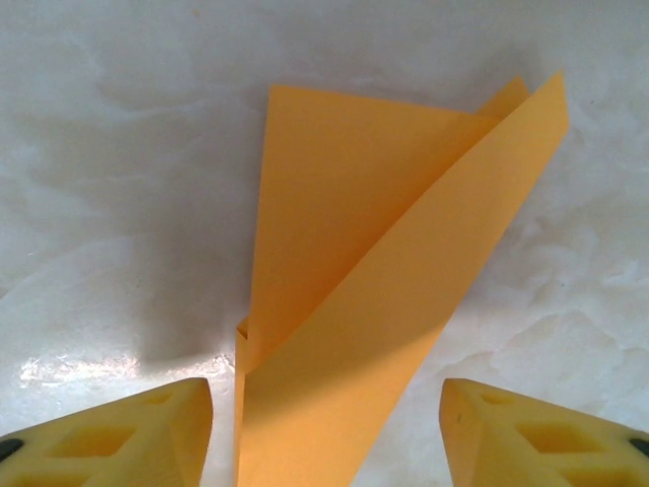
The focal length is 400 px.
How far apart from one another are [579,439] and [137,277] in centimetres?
9.8

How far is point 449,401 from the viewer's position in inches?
3.47

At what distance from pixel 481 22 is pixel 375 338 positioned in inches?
3.21

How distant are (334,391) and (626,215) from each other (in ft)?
0.345

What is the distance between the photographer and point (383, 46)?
0.095 m

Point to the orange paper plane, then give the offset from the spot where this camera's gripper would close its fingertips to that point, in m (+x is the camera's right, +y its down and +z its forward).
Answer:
(355, 294), offset (0.006, -0.025, -0.005)

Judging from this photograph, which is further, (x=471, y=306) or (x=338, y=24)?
(x=471, y=306)

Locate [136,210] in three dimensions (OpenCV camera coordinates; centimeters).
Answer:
(-4.5, -0.9, 9.4)

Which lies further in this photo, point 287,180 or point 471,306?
point 471,306

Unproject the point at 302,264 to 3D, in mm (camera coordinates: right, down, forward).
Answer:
(-5, 4, 100)

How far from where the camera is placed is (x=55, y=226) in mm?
91

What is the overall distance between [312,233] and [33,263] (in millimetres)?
66

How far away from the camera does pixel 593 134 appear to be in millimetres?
112

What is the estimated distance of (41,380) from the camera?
10.0 centimetres

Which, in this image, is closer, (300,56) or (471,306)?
(300,56)

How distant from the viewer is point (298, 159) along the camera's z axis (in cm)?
9.6

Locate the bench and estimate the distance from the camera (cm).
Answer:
(122,152), 9.0 cm

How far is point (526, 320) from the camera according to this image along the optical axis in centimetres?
12.5

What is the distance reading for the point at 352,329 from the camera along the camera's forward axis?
3.52 inches
